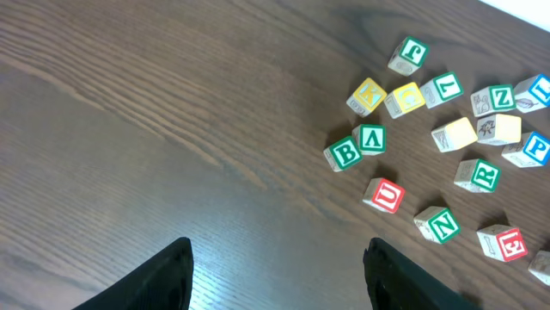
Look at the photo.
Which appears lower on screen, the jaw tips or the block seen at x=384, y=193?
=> The jaw tips.
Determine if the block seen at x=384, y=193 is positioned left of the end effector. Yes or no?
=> No.
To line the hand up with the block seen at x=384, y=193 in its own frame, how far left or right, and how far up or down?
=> Right 4.7 inches, down 4.0 inches.
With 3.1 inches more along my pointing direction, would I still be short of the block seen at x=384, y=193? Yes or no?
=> Yes.
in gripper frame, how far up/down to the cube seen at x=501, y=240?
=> Down 5.8 inches.
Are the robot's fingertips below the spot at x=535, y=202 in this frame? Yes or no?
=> Yes.
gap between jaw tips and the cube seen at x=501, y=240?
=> 13.1 inches.
